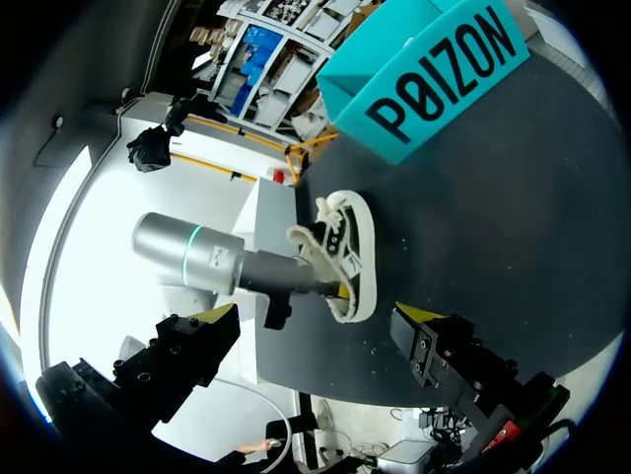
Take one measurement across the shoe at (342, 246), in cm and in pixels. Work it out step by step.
Physical span ≈ 22.0 cm
Edge pixels: (316, 202), (376, 304)
Span in the image = √((376 - 316)² + (304 - 202)²) = 118 px
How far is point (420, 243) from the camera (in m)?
0.288
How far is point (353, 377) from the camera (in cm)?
31.9
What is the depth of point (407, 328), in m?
0.083
